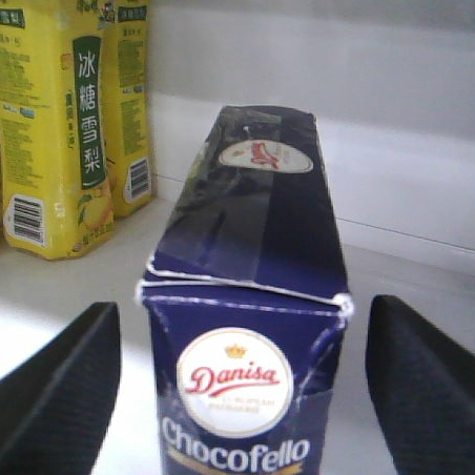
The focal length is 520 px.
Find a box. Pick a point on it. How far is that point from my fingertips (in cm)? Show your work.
Where the fingertips would meet: pixel (243, 337), depth ≈ 12.0 cm
Box: pixel (244, 292), depth ≈ 10.0 cm
Ahead = object depth − fingertip depth = 10.0 − 12.0 = -2.0 cm
Right of the fingertips ≈ 0.0 cm
Down from the fingertips ≈ -1.4 cm
Distance = √(ahead² + right² + down²) = √((-2.0)² + 0.0² + (-1.4)²) = 2.4 cm
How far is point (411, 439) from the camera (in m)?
0.095
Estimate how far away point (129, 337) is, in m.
0.271
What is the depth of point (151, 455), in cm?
20.7
